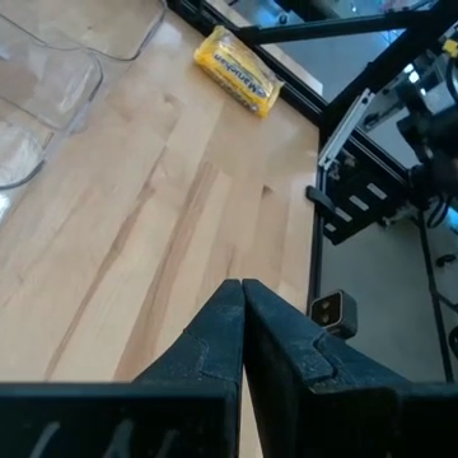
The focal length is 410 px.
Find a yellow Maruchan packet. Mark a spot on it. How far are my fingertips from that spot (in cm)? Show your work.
Where the fingertips would meet: pixel (244, 305), depth ≈ 11.0 cm
Yellow Maruchan packet: pixel (225, 59), depth ≈ 61.6 cm
Forward = object depth − fingertip depth = 61.6 − 11.0 = 50.6 cm
Right of the fingertips ≈ 2.0 cm
Down from the fingertips ≈ -28.0 cm
Distance = √(forward² + right² + down²) = √(50.6² + 2.0² + (-28.0)²) = 57.9 cm
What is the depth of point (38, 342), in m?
0.29
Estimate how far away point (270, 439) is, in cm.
8.0
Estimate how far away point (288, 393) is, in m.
0.07
